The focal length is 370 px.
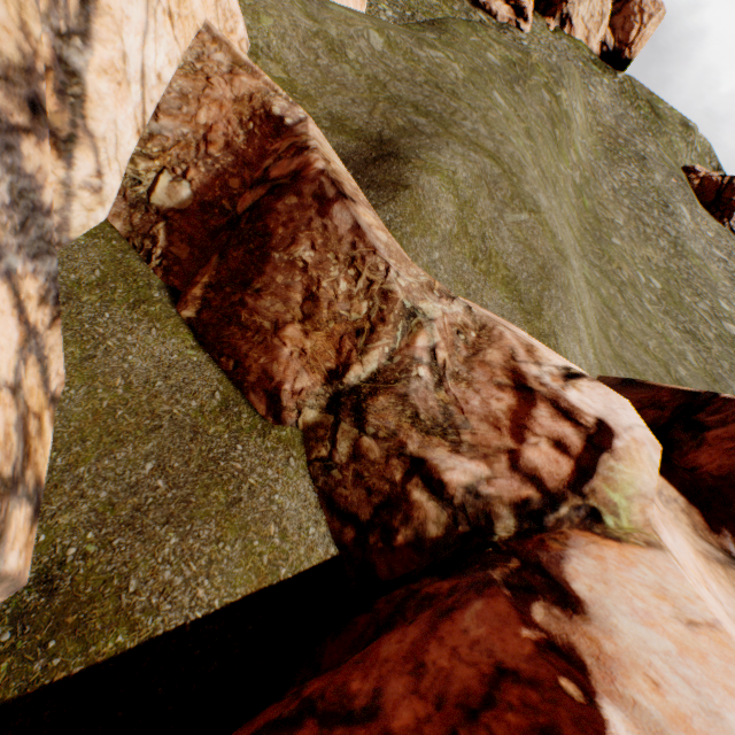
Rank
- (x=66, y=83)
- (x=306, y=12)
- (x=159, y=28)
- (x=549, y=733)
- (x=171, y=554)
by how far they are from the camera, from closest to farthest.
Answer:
(x=549, y=733)
(x=171, y=554)
(x=66, y=83)
(x=159, y=28)
(x=306, y=12)

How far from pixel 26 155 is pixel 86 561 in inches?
170

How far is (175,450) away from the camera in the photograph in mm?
4781

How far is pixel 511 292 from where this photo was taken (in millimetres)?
9523

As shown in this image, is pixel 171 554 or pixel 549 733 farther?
pixel 171 554

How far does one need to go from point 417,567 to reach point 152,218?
717 cm

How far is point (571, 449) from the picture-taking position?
5.11 m

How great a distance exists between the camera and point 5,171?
11.9ft

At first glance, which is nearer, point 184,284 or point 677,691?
point 677,691

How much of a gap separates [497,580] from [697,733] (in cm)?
148

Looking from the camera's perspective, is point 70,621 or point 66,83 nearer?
point 70,621

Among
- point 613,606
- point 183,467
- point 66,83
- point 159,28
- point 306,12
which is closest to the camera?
point 613,606

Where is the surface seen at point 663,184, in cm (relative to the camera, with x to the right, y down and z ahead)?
(2914, -1805, 3622)

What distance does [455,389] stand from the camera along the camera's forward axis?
18.8ft

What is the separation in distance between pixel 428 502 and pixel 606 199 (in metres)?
31.7

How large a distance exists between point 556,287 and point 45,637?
1202 centimetres

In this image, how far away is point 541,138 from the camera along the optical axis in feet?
67.1

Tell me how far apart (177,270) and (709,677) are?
8012mm

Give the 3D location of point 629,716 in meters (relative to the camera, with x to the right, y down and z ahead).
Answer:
(1.77, 2.35, 2.48)

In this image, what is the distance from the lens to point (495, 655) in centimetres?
269

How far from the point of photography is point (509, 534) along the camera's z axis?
4414mm

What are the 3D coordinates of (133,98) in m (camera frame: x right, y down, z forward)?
(-4.30, -4.96, 6.77)

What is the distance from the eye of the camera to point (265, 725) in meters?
2.95
